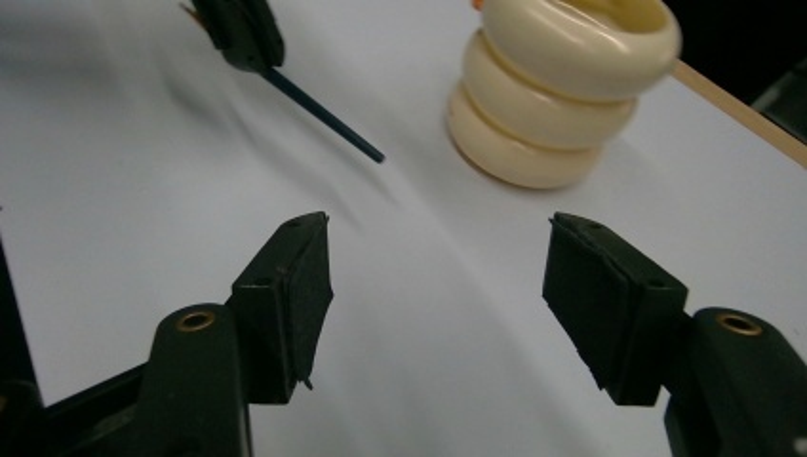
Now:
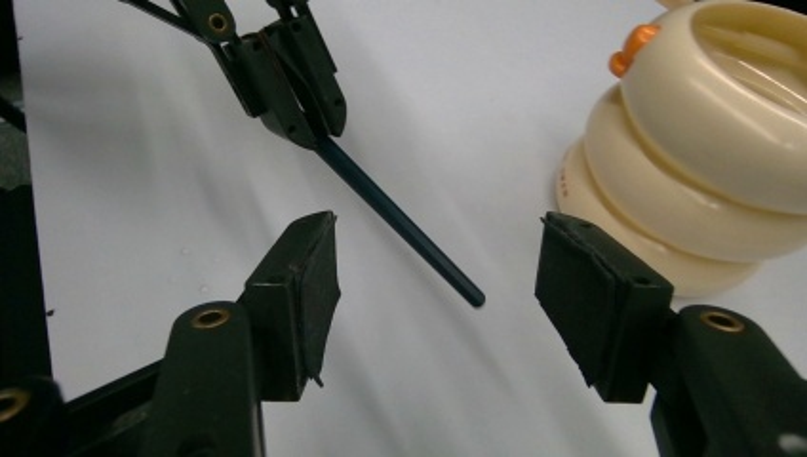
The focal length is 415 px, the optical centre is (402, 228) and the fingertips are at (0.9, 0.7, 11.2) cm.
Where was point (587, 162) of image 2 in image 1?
[466, 89]
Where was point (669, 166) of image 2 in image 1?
[522, 78]
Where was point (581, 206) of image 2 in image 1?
[464, 124]
